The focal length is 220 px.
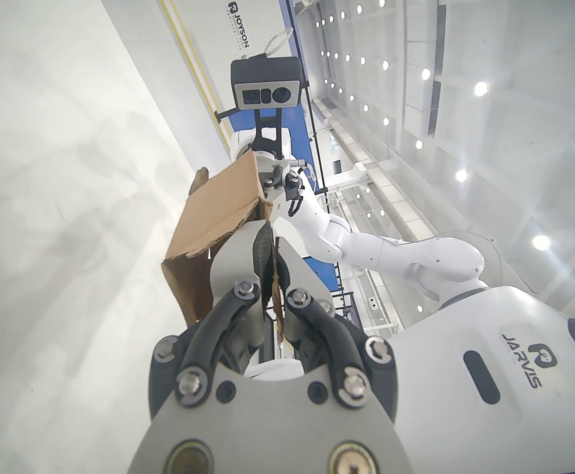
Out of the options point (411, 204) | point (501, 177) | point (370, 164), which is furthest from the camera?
point (370, 164)

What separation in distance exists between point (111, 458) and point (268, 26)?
10.219ft

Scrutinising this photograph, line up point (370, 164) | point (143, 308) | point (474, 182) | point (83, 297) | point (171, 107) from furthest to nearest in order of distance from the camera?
1. point (370, 164)
2. point (474, 182)
3. point (171, 107)
4. point (143, 308)
5. point (83, 297)

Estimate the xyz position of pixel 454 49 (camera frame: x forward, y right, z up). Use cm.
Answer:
(349.1, 326.0, 347.4)

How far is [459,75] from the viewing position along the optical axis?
11.820ft

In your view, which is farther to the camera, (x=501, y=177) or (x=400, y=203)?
(x=400, y=203)

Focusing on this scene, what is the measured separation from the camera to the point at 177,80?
1927 mm

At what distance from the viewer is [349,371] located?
0.061 m

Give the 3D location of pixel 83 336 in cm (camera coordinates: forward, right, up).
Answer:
(21.4, -20.2, -10.1)

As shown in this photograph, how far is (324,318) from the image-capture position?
78 millimetres

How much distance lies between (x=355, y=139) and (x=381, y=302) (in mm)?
5152

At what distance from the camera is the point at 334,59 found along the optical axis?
6.452 m

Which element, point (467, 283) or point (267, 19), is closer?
point (467, 283)

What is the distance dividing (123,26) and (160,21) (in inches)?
29.94

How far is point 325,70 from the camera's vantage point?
676.7 cm

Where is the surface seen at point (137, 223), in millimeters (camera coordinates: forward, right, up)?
(331, -214, 27)

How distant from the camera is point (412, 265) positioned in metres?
0.496

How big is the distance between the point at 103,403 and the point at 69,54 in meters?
0.442

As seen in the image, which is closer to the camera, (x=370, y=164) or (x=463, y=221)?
(x=463, y=221)

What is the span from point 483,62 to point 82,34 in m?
5.388

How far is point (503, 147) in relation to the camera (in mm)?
3333

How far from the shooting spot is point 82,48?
0.279 m

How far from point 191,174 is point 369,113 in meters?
7.514
